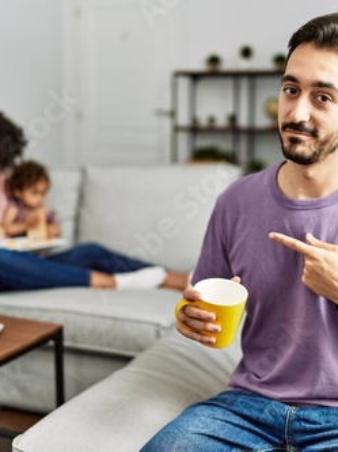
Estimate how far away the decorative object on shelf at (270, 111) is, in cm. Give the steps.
Edges: (273, 96), (272, 123)
True size ≈ 21.4 cm
Size in pixels = sqrt((273 - 272)^2 + (123 - 96)^2) = 27 px
Focal length ≈ 630 px
Depth = focal length * true size / size in pixels = 630 * 21.4 / 27 = 499.3 cm
